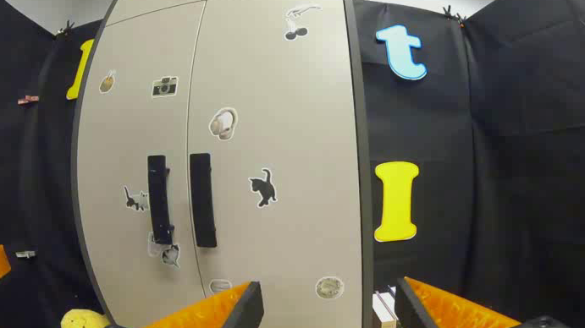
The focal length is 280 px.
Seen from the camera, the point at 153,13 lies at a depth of 16 in.
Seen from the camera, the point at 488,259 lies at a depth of 31 in.
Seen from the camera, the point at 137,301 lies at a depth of 15 in.
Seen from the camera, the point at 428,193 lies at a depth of 38 in.
